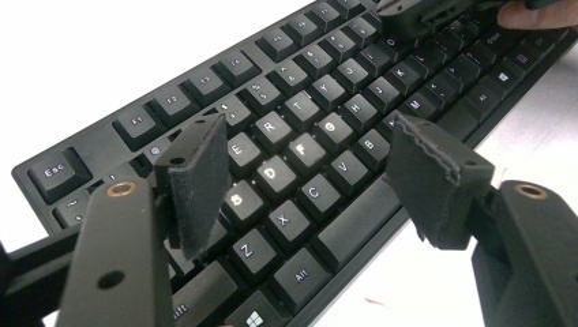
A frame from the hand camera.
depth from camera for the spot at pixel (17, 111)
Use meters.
about 0.150 meters

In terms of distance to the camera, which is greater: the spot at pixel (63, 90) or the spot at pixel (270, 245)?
the spot at pixel (63, 90)

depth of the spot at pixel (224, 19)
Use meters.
about 0.194 meters

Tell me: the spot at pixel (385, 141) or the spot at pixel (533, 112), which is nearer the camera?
the spot at pixel (385, 141)

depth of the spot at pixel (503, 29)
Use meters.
about 0.190 meters

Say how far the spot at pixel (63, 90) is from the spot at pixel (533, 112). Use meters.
about 0.282 meters

